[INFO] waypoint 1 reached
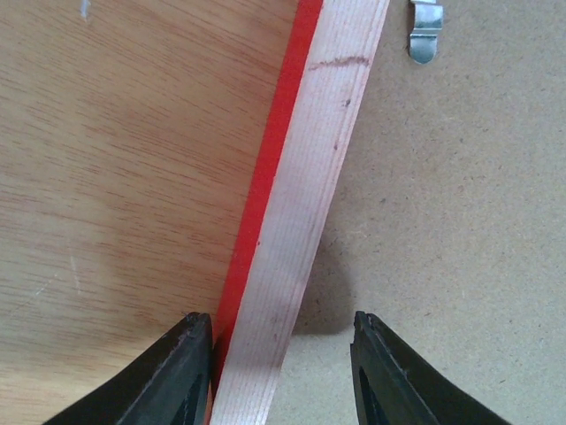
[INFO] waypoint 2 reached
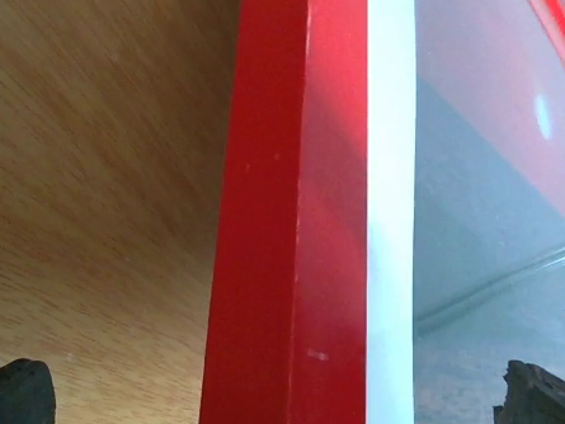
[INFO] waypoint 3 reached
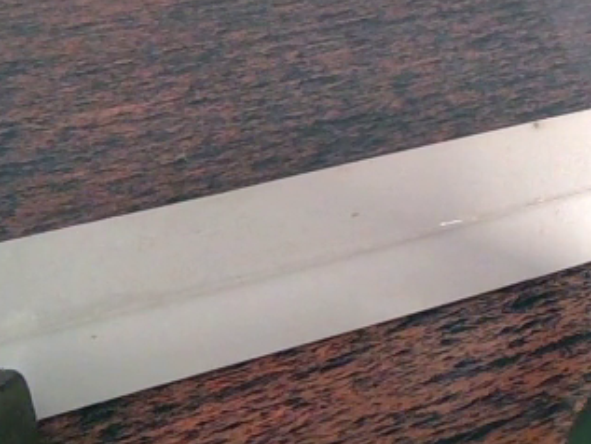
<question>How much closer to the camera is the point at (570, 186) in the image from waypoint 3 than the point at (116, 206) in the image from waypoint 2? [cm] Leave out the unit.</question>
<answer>2.1</answer>
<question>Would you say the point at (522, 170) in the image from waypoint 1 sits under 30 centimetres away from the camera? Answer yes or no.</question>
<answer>Yes</answer>
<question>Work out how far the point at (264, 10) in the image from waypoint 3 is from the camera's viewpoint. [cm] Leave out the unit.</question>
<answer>12.0</answer>
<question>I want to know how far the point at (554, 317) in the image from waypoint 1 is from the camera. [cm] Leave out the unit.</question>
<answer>14.8</answer>
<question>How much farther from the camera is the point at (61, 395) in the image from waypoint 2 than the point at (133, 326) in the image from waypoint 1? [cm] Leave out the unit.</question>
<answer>4.3</answer>
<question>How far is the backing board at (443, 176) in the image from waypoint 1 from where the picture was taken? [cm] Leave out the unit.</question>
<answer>11.4</answer>
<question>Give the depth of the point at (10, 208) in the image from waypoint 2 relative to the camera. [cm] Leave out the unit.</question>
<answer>11.7</answer>
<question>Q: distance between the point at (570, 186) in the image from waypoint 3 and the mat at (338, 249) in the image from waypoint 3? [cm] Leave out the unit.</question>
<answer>4.3</answer>
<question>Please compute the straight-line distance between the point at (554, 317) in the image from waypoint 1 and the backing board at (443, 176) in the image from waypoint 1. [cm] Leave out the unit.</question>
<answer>9.3</answer>
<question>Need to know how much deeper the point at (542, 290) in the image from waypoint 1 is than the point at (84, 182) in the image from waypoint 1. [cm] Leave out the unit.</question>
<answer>5.7</answer>
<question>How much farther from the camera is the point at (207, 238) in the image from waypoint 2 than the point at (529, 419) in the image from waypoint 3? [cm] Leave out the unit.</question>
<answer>6.5</answer>
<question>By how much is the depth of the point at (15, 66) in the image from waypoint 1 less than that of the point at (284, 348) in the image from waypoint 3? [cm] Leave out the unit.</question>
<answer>4.1</answer>
